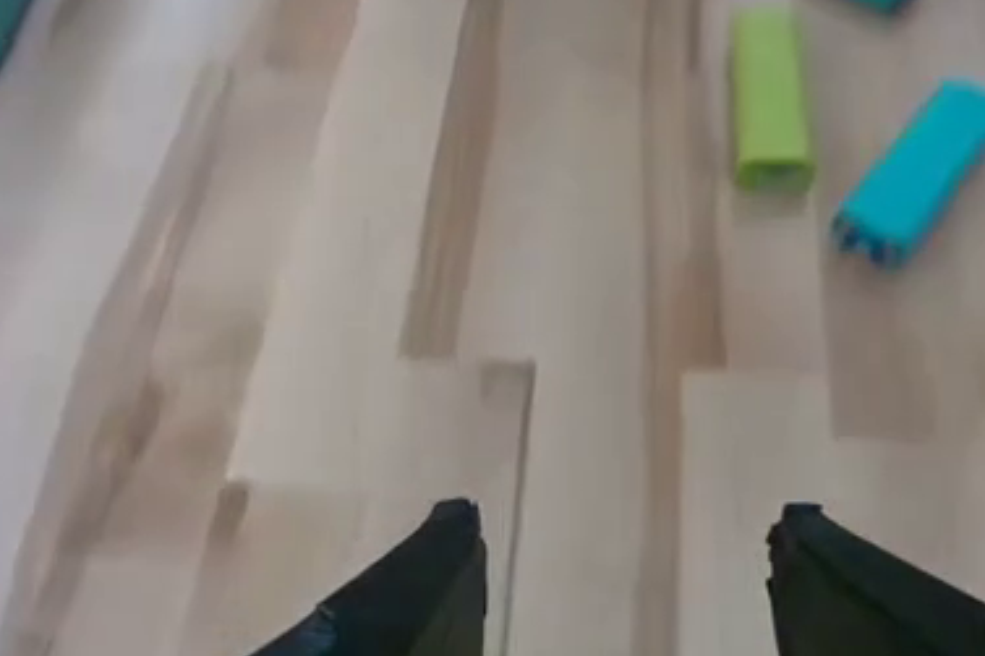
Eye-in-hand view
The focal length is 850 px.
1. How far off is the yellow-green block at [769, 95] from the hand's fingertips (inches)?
My estimate: 8.9in.
